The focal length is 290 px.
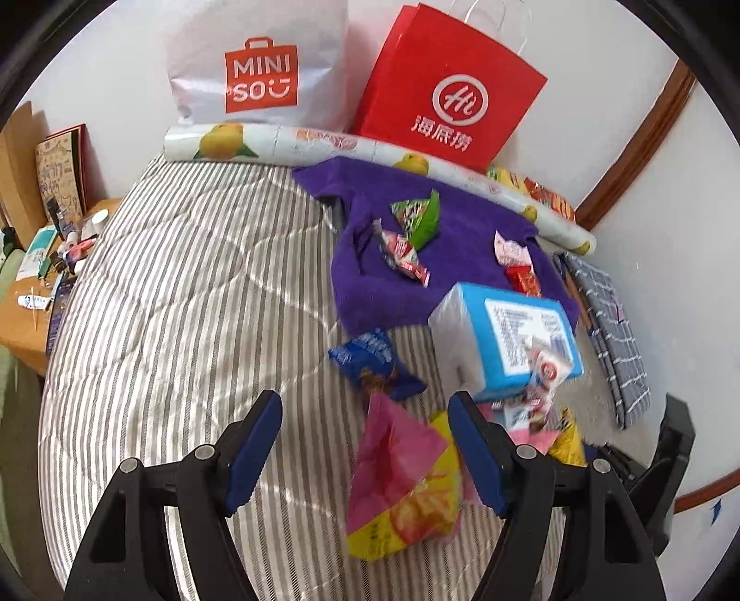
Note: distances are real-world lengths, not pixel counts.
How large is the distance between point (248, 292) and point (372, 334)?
0.107 metres

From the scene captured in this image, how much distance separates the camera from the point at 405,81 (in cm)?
27.0

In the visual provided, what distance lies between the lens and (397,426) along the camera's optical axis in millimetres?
143

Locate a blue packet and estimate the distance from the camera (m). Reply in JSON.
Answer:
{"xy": [370, 360], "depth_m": 0.204}

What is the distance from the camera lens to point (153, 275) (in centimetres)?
19.2

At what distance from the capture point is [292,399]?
0.187 m

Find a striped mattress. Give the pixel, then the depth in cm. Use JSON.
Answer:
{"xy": [175, 296], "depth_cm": 19.2}

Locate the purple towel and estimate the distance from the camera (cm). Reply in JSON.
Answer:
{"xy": [384, 286], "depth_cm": 21.5}

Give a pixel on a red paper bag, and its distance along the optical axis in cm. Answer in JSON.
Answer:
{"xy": [444, 88], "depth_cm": 27.7}

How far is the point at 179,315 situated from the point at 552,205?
72.3cm

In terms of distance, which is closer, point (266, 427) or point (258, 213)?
point (266, 427)

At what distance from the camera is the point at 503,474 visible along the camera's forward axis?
0.206ft

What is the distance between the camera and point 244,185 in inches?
11.12

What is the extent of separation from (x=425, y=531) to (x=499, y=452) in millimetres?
82

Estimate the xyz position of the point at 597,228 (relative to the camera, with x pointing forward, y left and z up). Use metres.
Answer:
(0.594, -0.683, 0.273)

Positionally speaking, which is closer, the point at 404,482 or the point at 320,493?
the point at 404,482

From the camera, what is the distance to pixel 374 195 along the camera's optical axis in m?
0.331

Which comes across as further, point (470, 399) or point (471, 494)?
point (471, 494)

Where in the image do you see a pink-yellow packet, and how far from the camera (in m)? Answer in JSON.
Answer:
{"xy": [402, 481], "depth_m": 0.127}

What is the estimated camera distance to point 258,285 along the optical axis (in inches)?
8.88

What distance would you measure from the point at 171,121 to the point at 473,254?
567mm

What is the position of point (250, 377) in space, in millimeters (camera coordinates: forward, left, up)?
(184, 79, -39)

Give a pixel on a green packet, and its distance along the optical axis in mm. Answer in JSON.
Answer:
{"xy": [416, 215], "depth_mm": 280}
